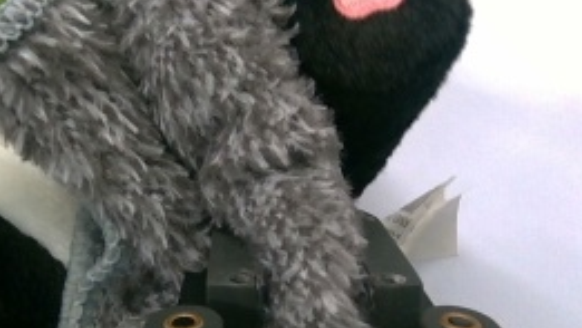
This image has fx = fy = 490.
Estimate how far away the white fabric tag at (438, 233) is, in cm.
16.8
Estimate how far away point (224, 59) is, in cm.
8.8
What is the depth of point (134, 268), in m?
0.099
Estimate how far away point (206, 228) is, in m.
0.097
